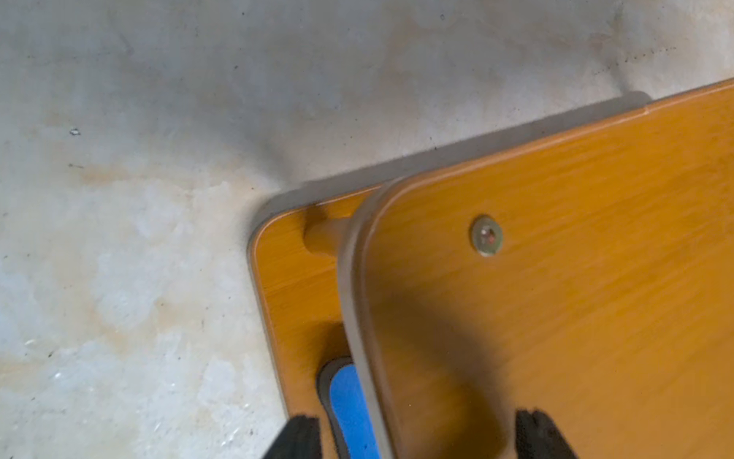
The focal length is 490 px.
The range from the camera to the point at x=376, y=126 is 0.25 m.
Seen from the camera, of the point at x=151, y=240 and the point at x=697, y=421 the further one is the point at x=151, y=240.
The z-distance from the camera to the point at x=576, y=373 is 0.11 m.
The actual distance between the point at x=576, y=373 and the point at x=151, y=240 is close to 0.17 m.
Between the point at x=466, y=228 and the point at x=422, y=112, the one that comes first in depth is the point at x=466, y=228.
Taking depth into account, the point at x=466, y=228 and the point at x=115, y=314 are 0.17 m apart.
